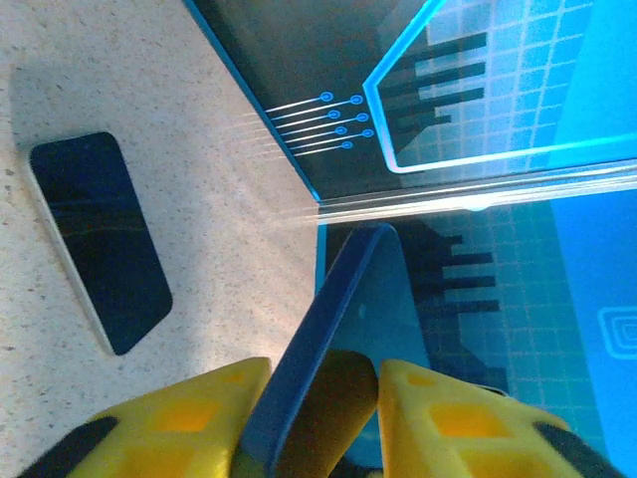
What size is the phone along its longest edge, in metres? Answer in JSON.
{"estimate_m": 0.144}
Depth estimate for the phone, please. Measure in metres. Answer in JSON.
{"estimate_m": 0.246}
